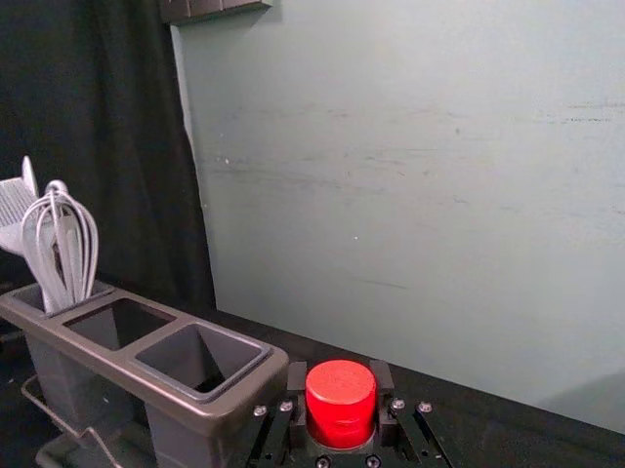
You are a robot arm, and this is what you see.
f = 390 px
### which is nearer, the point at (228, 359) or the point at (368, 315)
Should be the point at (228, 359).

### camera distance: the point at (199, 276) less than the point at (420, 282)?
No.

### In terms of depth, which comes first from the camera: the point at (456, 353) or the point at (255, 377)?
Pretty sure it's the point at (255, 377).

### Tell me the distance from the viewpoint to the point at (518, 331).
Somewhere near 66.8 centimetres.

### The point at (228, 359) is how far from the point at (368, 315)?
About 61.2 centimetres, straight-line.

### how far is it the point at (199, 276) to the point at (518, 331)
Around 71.2 centimetres.

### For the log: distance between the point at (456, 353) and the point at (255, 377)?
It's about 64.4 centimetres.

